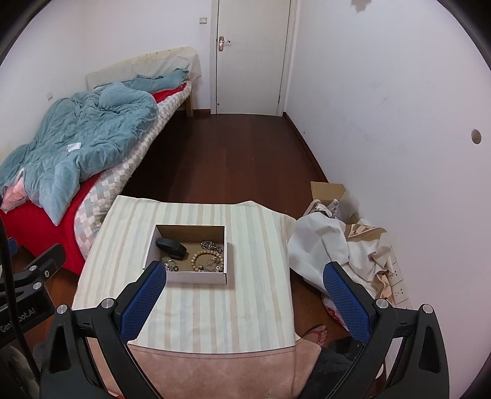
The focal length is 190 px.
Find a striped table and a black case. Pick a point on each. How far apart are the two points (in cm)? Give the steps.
Striped table: pixel (245, 301), depth ≈ 39.2 cm
Black case: pixel (170, 245), depth ≈ 41.8 cm
Difference across the image ≈ 21.4 cm
Depth difference = 41.8 - 39.2 = 2.6 cm
Total distance = sqrt(difference across the image^2 + depth difference^2) = sqrt(21.4^2 + 2.6^2) = 21.6 cm
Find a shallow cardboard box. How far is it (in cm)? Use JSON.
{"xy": [196, 278], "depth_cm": 38.6}
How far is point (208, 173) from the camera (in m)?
1.399
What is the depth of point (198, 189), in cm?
127.3
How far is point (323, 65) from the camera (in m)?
1.078
